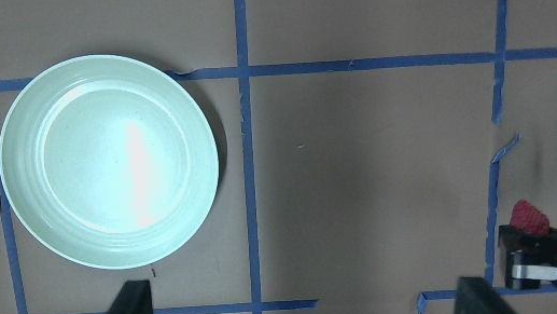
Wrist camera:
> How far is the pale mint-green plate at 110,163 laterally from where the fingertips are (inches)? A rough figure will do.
left 7 in
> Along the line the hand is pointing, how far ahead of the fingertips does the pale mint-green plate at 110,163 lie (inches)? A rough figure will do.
12 in
